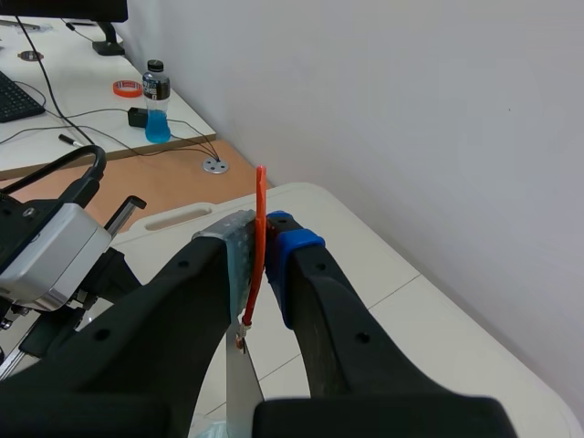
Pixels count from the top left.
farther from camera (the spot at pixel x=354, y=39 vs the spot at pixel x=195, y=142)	the spot at pixel x=195, y=142
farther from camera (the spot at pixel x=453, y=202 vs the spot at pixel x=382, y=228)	the spot at pixel x=382, y=228
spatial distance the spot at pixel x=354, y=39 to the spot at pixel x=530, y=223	43.9 cm
